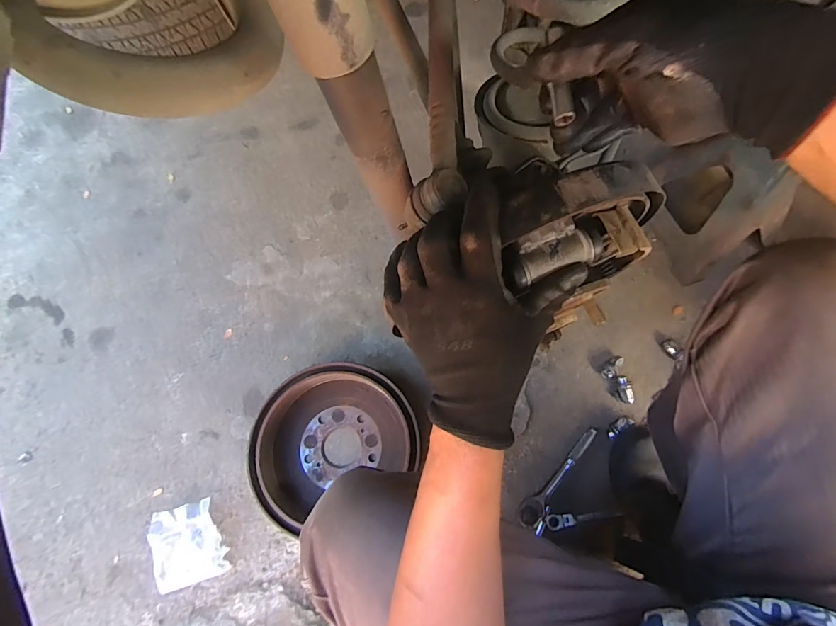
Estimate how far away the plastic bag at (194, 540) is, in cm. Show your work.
Edge pixels: (175, 508), (198, 583)
Actual span ≈ 12.5 cm
Span in the image = √((198 - 175)² + (583 - 508)²) = 78 px
Focal length ≈ 410 px
Depth = focal length × actual span / span in the image = 410 × 12.5 / 78 = 65.7 cm
